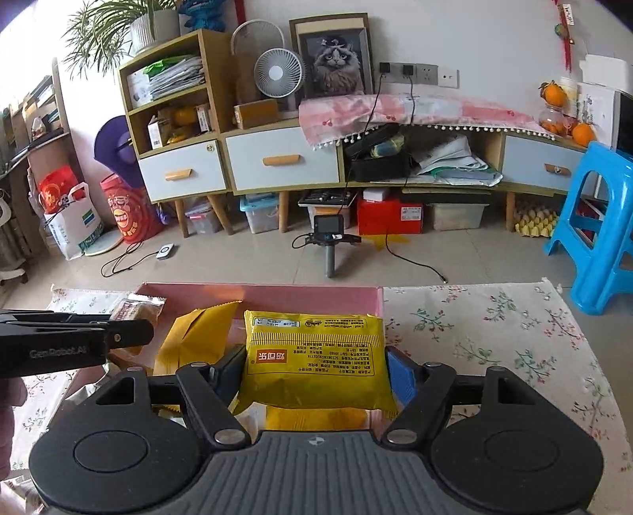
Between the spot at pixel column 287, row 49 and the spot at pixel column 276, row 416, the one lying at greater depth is the spot at pixel column 287, row 49.
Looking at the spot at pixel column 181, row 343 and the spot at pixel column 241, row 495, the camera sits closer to the spot at pixel column 241, row 495.
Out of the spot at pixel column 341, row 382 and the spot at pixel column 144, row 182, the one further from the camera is the spot at pixel column 144, row 182.
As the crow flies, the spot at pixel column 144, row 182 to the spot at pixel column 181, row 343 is 105.8cm.
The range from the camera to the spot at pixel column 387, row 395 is 11.7cm.
